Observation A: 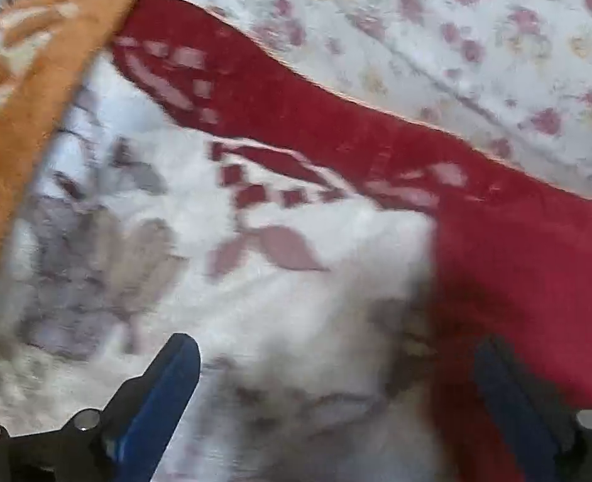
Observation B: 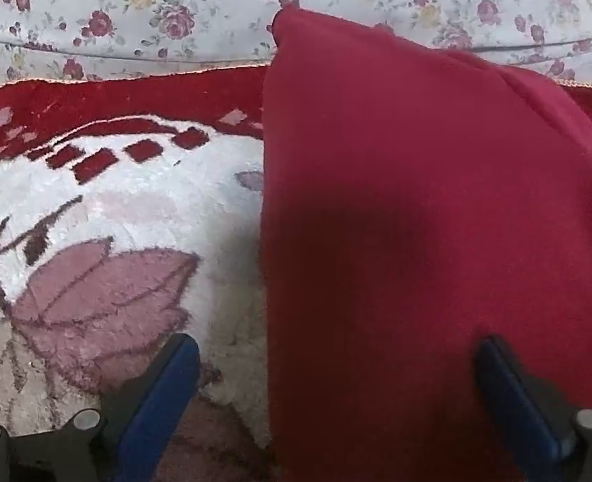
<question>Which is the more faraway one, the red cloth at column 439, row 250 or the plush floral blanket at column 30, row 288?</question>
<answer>The plush floral blanket</answer>
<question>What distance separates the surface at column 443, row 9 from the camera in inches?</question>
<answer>Around 11.7 inches</answer>
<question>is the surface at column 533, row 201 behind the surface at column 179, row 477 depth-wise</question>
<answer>Yep</answer>
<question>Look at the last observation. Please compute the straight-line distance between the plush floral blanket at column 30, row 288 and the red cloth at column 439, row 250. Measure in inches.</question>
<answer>Around 7.0 inches</answer>
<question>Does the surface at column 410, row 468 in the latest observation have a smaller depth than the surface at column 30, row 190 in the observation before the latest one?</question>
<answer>Yep</answer>
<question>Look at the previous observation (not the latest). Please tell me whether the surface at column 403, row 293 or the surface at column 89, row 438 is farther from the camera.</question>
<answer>The surface at column 403, row 293</answer>
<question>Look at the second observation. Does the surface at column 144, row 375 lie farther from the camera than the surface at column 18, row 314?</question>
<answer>Nope</answer>
